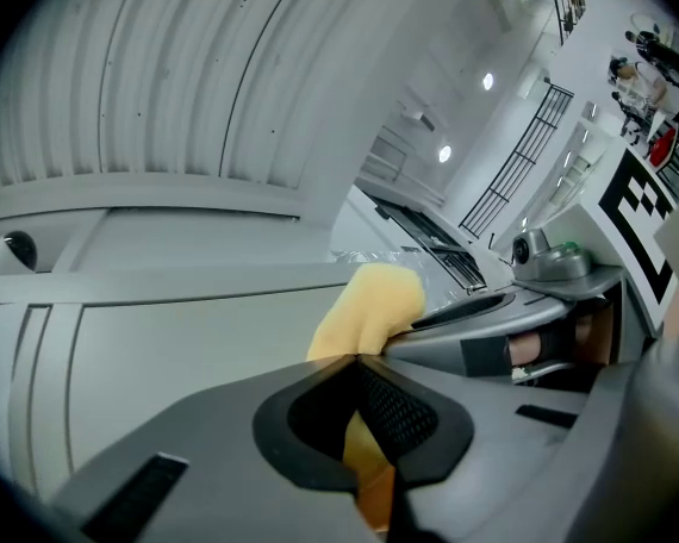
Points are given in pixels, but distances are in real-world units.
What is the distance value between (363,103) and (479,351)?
3.615 ft

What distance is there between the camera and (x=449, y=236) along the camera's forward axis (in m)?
4.70

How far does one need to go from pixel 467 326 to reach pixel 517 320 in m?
0.02

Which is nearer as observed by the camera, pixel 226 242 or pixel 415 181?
pixel 226 242

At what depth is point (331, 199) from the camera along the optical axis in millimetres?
1086

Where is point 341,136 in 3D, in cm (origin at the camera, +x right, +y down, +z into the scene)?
(-0.3, -71.7, 82.0)

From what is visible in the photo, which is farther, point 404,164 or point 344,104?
point 404,164

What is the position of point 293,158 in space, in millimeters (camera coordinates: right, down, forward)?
(-301, -710, 1021)

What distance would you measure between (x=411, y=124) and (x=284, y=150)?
427.5cm

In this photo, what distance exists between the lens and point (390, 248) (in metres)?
1.43

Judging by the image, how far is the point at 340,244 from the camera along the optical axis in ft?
3.77

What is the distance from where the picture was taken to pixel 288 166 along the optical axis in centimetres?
104.6

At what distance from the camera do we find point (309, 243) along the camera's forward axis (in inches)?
40.03

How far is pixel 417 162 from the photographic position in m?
4.28

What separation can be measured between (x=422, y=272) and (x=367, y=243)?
890 millimetres

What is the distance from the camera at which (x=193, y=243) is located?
26.91 inches

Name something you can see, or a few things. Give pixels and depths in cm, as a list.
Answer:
- cloth (374, 305): 10.1 cm

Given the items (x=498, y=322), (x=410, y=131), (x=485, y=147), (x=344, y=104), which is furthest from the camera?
(x=485, y=147)
